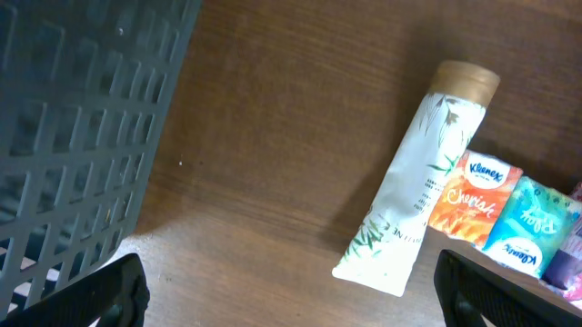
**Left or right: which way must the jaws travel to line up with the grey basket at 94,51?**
left

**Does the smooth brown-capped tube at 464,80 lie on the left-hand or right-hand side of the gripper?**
right

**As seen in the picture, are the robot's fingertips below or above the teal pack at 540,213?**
below

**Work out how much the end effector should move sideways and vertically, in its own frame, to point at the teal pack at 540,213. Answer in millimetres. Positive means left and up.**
-208, -72

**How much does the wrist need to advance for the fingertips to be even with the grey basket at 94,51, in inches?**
4.1

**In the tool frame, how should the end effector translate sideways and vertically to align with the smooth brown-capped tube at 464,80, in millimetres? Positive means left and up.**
-136, 30

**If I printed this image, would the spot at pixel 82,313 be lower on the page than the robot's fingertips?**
yes

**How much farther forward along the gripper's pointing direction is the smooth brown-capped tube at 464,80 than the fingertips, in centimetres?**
16.5

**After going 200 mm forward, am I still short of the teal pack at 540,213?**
no

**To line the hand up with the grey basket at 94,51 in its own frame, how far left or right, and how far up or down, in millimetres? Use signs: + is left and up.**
110, 57

